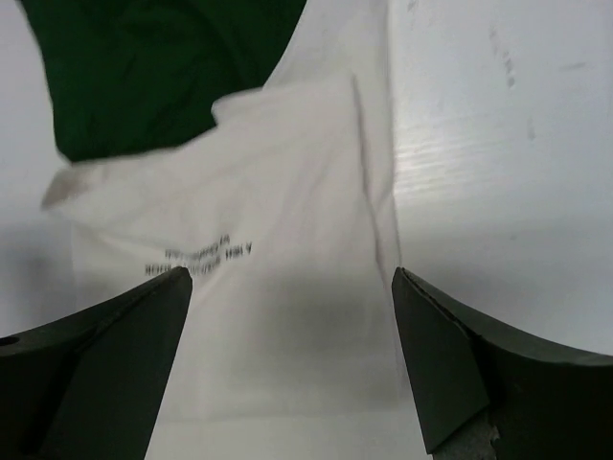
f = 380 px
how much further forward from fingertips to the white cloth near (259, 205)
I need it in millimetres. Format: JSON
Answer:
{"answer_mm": 93}
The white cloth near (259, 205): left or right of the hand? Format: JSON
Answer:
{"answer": "left"}
